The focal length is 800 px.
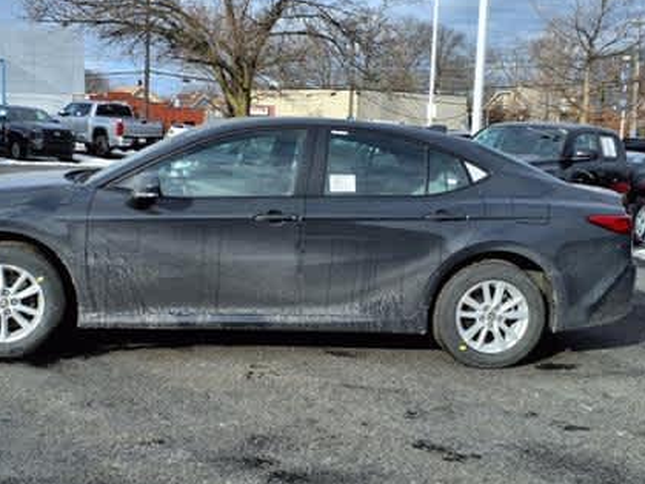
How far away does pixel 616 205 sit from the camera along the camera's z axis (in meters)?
5.55

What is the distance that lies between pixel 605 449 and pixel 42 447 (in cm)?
274

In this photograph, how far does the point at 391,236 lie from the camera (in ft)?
16.6

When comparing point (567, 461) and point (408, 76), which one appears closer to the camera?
point (567, 461)

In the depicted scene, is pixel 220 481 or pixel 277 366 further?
pixel 277 366

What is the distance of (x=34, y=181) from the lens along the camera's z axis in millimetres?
5147

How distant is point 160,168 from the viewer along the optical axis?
4968 mm

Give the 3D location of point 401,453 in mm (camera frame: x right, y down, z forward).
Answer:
(371, 1008, 3857)

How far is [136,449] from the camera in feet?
12.2

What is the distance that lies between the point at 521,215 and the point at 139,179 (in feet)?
8.05

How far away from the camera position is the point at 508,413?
14.7 ft

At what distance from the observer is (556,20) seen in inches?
1535

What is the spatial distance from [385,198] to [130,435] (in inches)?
87.3

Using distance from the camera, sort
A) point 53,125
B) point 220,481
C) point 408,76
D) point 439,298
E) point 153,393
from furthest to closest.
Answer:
1. point 408,76
2. point 53,125
3. point 439,298
4. point 153,393
5. point 220,481

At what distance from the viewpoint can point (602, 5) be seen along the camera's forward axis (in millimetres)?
37947

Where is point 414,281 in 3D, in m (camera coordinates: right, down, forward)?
(0.58, 0.25, 5.14)

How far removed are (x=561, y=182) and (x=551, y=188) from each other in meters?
0.23

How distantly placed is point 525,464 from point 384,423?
0.76 meters

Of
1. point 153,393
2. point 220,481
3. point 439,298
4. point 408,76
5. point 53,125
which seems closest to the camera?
point 220,481

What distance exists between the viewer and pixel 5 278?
484 centimetres

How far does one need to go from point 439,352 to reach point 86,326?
2389 millimetres

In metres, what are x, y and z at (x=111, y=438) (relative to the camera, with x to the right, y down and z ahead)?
(-1.02, 0.95, 3.81)

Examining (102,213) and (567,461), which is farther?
(102,213)
